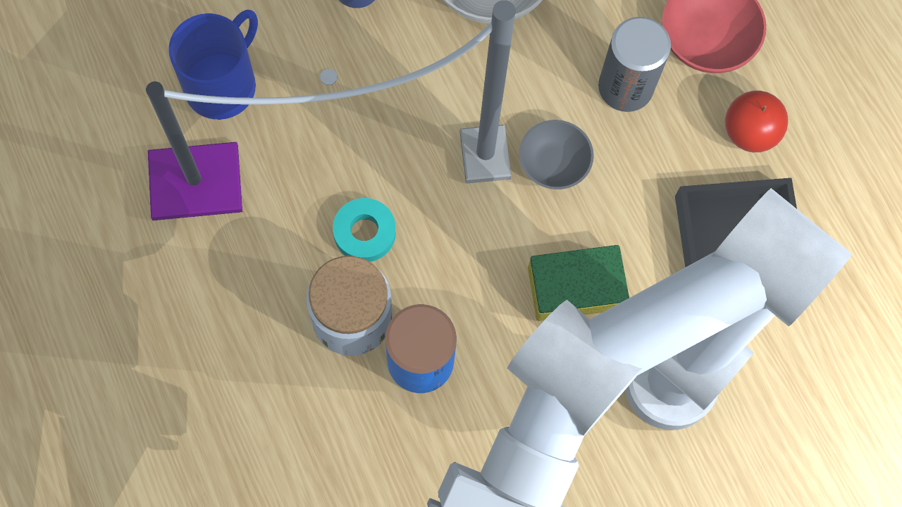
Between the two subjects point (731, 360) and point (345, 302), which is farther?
point (345, 302)

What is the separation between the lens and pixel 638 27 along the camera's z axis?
1.521m

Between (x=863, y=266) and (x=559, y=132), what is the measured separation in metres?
0.380

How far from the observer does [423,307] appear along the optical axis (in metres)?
1.433

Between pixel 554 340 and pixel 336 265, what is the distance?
412mm

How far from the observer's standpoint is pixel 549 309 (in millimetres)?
1508

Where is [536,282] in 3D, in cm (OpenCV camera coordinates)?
(9.4, 3.2, 151.6)

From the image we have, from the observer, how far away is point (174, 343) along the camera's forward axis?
1.527m

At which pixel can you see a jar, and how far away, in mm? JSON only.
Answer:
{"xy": [349, 305], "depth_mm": 1438}

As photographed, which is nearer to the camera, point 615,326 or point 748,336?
point 615,326

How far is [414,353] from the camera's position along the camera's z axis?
4.652 feet

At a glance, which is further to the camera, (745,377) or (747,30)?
(747,30)

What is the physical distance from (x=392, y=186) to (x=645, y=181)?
0.293m

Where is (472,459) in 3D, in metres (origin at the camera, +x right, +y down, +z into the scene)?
(0.023, 0.224, 1.497)

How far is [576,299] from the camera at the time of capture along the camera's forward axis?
151.2cm

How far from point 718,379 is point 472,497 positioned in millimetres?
338

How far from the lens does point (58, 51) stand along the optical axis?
5.344 ft

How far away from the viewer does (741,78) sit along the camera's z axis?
1.640 metres
